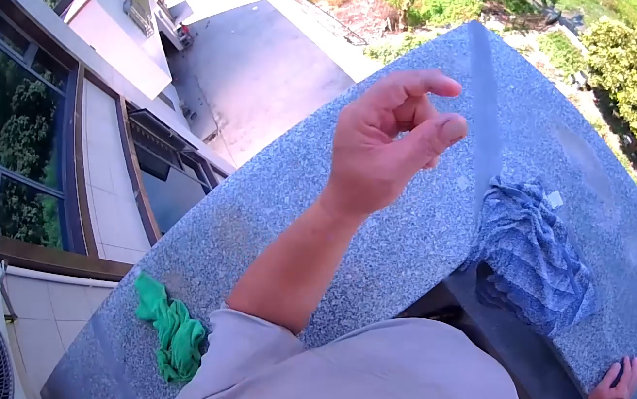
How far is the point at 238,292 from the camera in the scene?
0.341 meters

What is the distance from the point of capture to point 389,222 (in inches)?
19.88

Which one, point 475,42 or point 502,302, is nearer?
point 502,302

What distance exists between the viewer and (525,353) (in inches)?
36.81

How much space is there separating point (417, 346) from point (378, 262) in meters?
0.180

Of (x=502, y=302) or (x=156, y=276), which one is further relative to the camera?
(x=156, y=276)

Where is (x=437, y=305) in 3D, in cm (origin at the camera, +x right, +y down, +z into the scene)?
(52.7, 47.2, 120.2)

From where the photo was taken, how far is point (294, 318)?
343 mm

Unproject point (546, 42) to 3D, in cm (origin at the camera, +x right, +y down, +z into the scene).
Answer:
(675.1, -509.7, 625.3)

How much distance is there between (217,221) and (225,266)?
0.094 meters

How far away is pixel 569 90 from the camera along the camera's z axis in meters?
5.898

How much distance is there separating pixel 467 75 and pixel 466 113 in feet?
0.321

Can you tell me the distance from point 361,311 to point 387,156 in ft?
1.134

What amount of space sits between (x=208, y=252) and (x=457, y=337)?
48.0 centimetres

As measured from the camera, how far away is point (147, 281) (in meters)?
0.589

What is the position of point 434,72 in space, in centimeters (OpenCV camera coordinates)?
(7.9, -9.1, 18.5)

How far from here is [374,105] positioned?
0.663 ft

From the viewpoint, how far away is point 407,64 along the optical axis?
1.920 feet

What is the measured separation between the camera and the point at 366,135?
0.210m

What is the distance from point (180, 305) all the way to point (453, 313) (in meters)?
1.151
